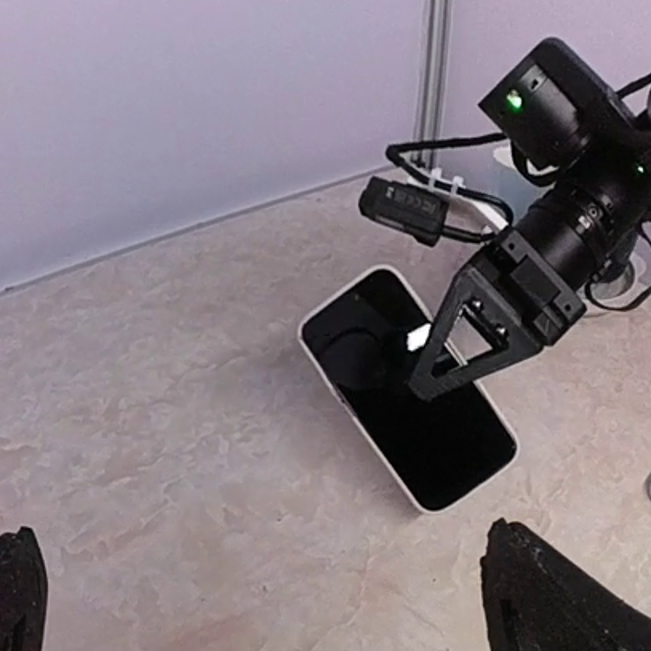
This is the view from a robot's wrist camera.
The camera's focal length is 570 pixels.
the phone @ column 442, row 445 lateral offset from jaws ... 11.3 cm right
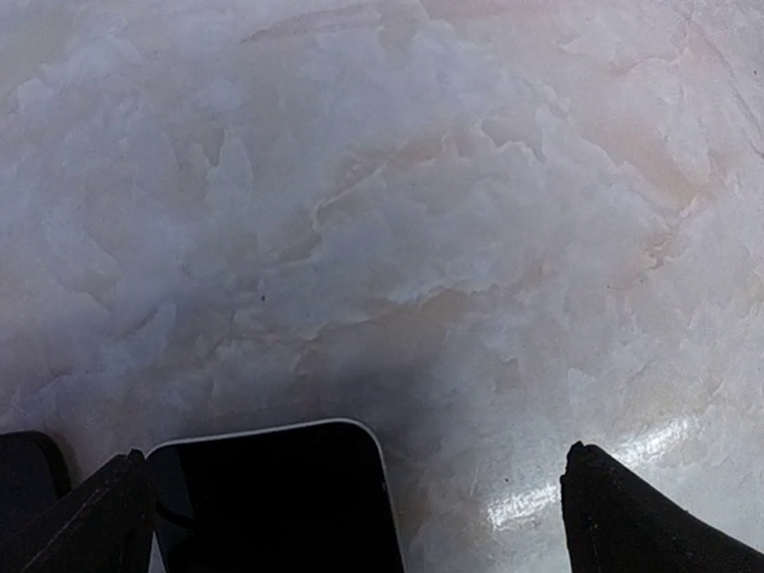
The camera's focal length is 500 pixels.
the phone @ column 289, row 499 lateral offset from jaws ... 1.8 cm left
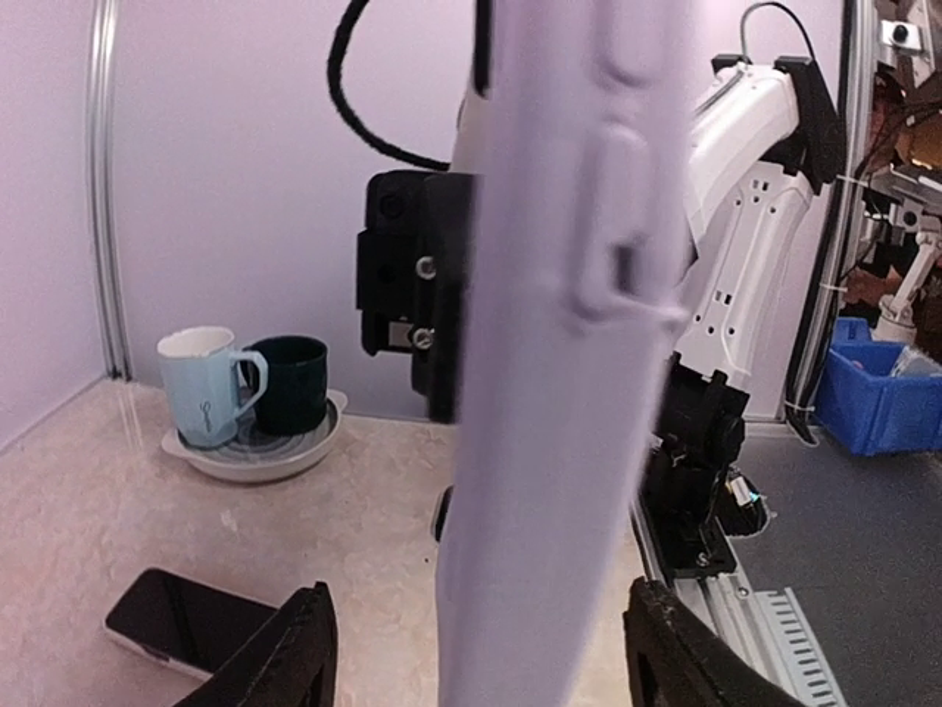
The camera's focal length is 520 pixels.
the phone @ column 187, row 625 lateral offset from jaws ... 19.7 cm left
